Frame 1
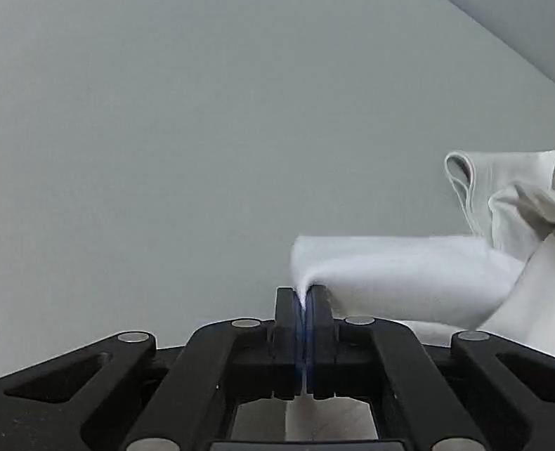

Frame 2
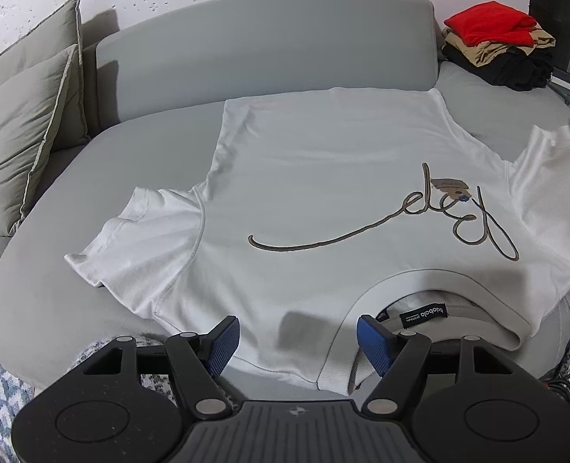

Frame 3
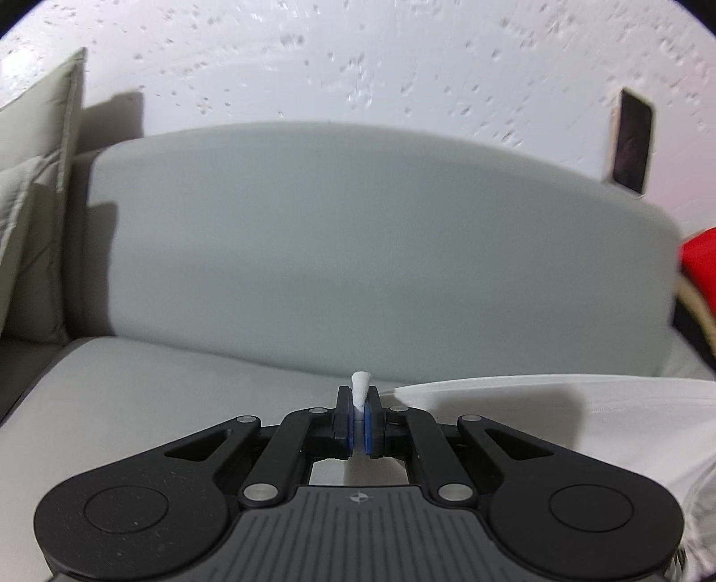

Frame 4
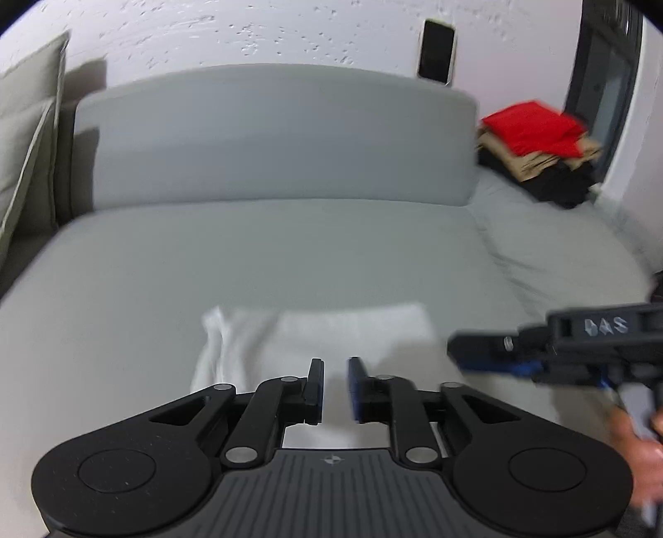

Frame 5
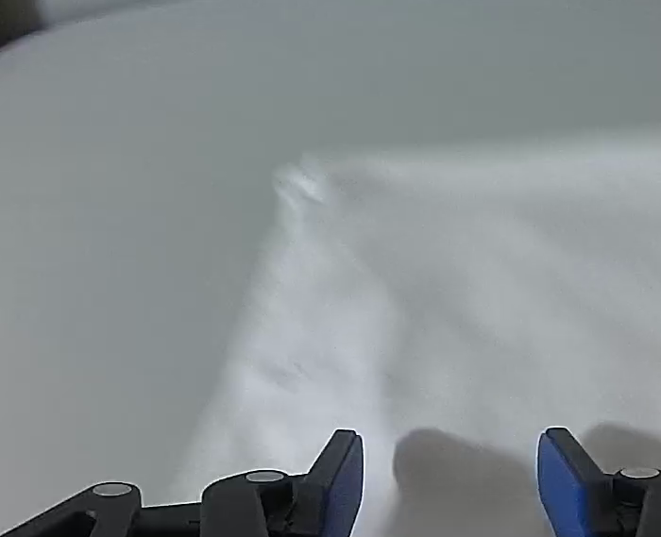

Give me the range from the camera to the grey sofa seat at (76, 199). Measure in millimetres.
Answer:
Somewhere near 375 mm.
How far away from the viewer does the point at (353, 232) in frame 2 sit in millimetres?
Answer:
Close to 272 mm.
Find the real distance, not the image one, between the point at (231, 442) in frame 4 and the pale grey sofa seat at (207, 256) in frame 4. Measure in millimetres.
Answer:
I get 346 mm.
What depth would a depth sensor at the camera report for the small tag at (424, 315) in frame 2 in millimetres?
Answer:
Roughly 197 mm.
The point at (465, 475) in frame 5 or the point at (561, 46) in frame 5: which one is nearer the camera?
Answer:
It's the point at (465, 475) in frame 5.
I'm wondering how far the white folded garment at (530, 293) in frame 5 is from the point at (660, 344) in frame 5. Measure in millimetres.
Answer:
54 mm
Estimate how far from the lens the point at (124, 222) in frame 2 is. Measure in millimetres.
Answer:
It's roughly 308 mm from the lens.
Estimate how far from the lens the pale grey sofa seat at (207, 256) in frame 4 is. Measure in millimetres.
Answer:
I'd say 370 mm.
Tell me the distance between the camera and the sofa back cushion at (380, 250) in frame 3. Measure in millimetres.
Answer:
Roughly 375 mm from the viewpoint.
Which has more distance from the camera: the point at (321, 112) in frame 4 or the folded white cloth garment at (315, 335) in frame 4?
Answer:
My answer is the point at (321, 112) in frame 4.
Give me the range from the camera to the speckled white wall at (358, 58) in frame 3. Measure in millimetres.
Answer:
About 369 mm from the camera.
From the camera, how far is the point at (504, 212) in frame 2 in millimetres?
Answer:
Maybe 277 mm.
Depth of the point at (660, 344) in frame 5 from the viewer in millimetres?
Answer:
About 225 mm.
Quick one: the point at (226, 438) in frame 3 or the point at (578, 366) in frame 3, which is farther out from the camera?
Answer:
The point at (578, 366) in frame 3 is further away.
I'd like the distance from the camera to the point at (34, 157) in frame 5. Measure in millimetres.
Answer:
428 mm, roughly.
